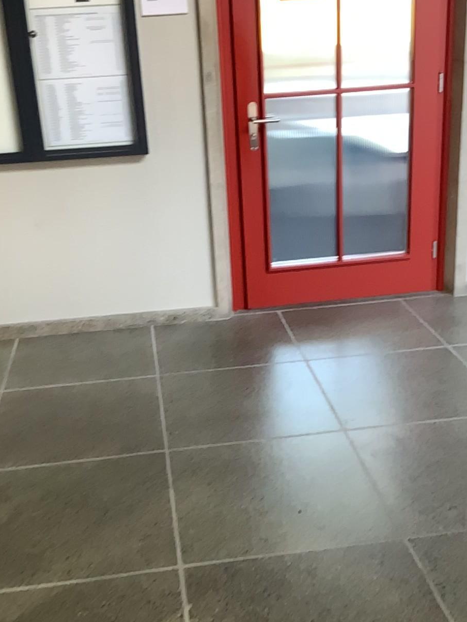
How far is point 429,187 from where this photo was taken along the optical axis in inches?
172

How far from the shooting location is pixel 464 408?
326 cm

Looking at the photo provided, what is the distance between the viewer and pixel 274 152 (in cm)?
419

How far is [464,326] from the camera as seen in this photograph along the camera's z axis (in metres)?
4.07

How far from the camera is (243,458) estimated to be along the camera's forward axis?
298 cm

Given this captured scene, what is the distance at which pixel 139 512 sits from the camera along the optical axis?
2686 millimetres

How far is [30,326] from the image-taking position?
425 centimetres

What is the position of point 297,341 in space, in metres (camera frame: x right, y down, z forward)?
(0.31, 0.15, 3.99)

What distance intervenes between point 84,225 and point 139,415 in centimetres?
120

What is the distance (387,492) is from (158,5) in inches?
96.1

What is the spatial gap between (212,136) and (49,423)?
163 centimetres

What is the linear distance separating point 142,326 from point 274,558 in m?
2.01

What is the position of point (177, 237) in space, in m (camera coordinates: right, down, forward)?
(-0.28, -0.37, 4.21)

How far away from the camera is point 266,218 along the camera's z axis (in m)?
4.30

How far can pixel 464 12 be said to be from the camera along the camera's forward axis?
4054 mm

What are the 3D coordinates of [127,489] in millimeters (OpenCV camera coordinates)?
(-361, 607, 2822)
